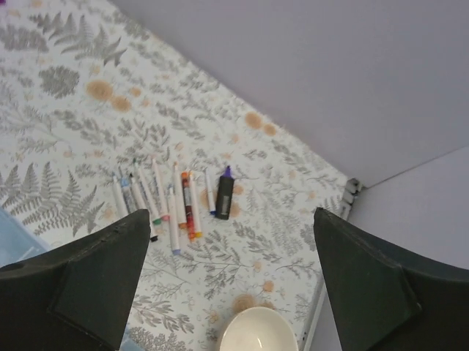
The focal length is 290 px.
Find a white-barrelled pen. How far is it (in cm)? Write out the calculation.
Pixel: (171, 200)
Opposite edges: (170, 185), (175, 254)
Apparent span = √((175 − 170)² + (254 − 185)²) = 69 px
Real span ≈ 11.0 cm
Distance from the camera = focal length × real span / apparent span = 290 × 11.0 / 69 = 46.2 cm
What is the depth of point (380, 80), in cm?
46.7
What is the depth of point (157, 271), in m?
0.417
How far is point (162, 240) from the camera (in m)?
0.436
